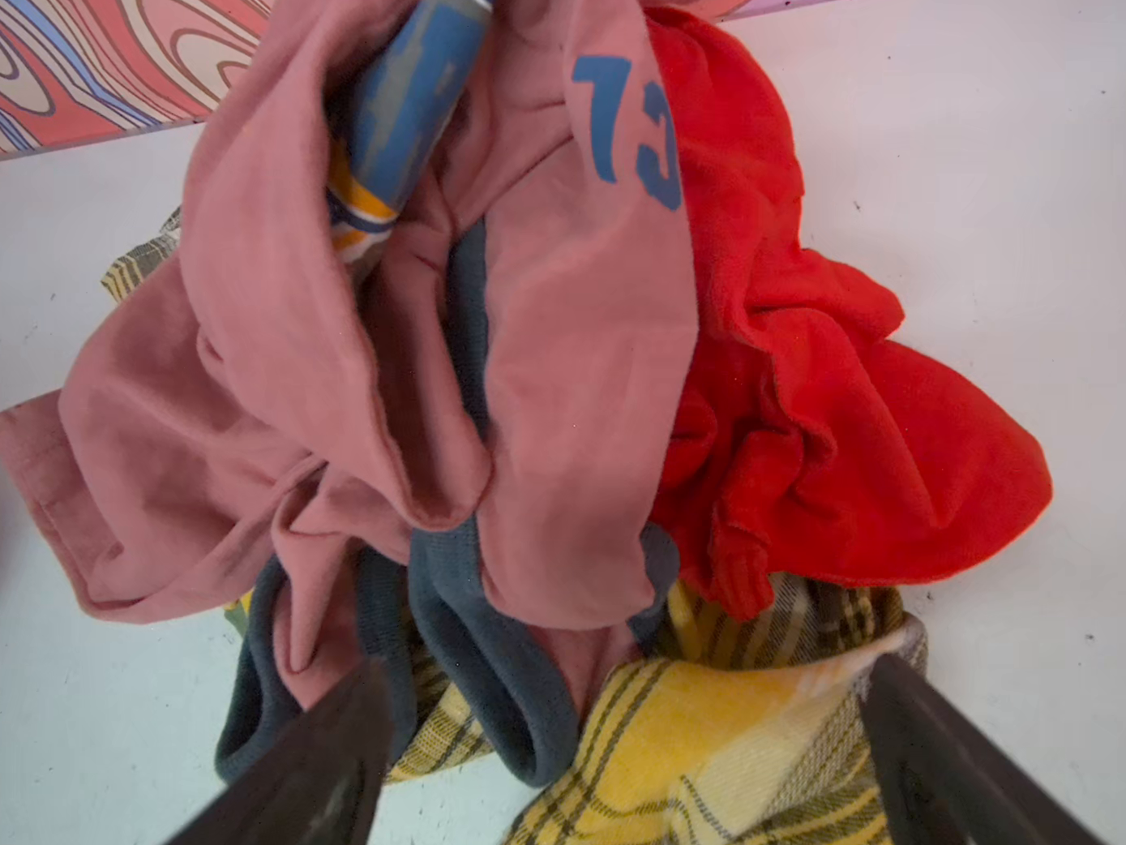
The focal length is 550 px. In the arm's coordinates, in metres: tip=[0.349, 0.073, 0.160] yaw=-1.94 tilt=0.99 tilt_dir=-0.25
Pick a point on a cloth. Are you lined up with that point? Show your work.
Cloth: at (847, 466)
Where the gripper would land if lowered vertically: (668, 693)
Gap right in the image ≈ 0.068 m
Gap up in the image ≈ 0.067 m
Image right, in the arm's axes = (cos(yaw), sin(yaw)) = (cos(-1.94), sin(-1.94)) = (-0.361, -0.933)
Image up, in the arm's axes = (-sin(yaw), cos(yaw)) = (0.933, -0.361)
Move = gap right × image right + gap up × image up = 0.068 × (-0.361, -0.933) + 0.067 × (0.933, -0.361) = (0.038, -0.088) m
Target = tip + move = (0.349, 0.073) + (0.038, -0.088) = (0.387, -0.015) m
Length of the move = √(0.038² + (-0.088)²) = 0.096 m
Lined up (within 0.02 m)? 0.096 ≥ 0.02, so no
